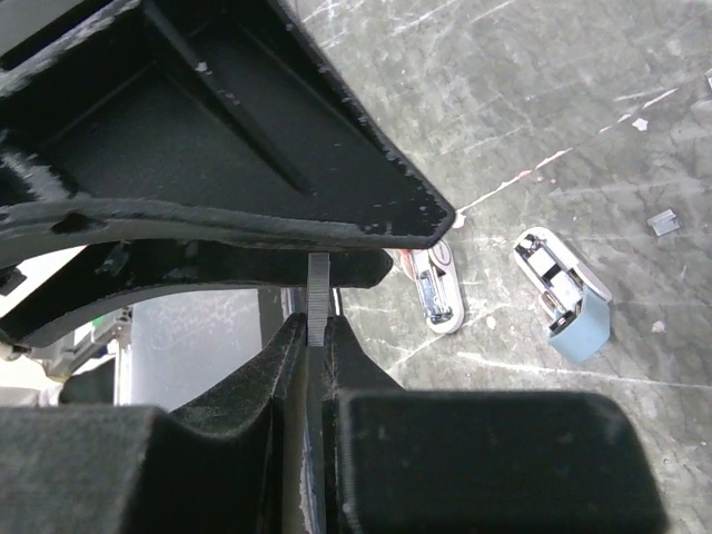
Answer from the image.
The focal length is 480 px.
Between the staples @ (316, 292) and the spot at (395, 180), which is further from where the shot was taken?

The staples @ (316, 292).

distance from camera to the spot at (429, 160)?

37.9 cm.

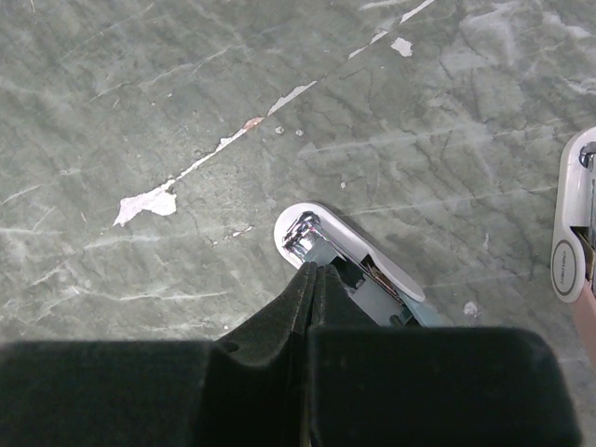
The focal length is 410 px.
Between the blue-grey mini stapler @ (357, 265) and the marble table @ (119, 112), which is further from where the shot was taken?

The marble table.

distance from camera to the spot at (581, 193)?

14.1 cm.

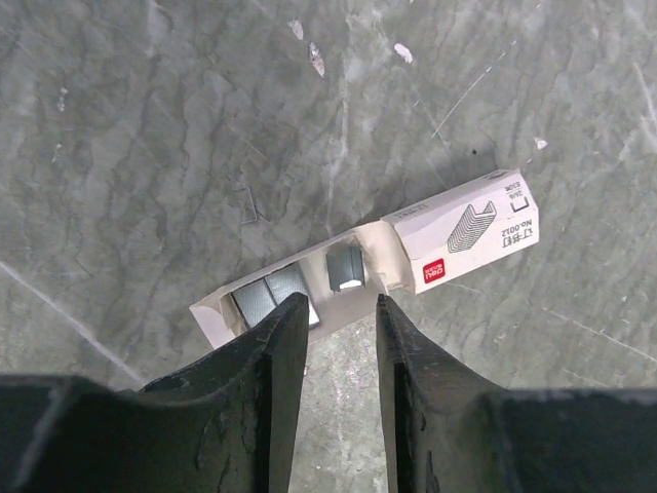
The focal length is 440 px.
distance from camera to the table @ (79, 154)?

15.3 cm.

